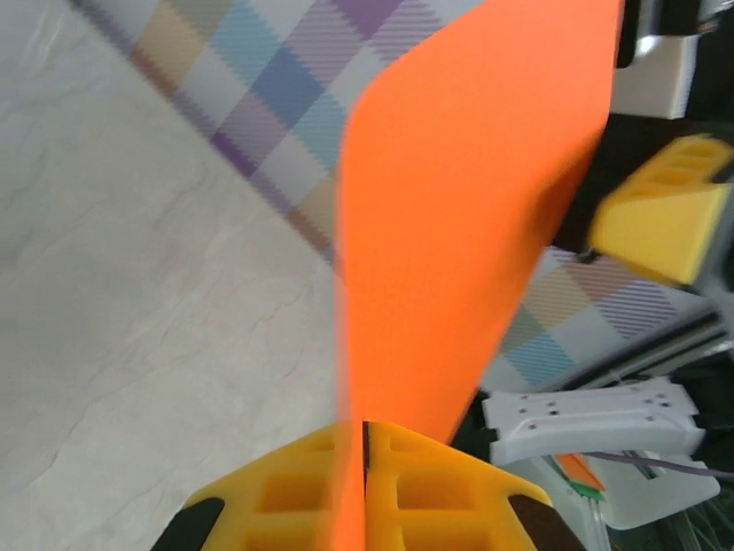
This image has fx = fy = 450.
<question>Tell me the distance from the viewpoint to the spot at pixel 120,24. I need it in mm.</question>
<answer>Depth: 697 mm.</answer>
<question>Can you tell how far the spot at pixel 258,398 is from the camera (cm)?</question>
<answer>I'd say 46.9 cm.</answer>
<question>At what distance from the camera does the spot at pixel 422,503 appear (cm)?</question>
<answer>Looks like 7.2 cm.</answer>
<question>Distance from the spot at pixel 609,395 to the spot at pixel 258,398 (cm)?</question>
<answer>Around 35.5 cm.</answer>
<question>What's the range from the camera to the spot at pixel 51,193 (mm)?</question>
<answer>Somewhere near 430 mm.</answer>
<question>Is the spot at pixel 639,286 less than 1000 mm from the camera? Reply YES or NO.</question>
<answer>YES</answer>
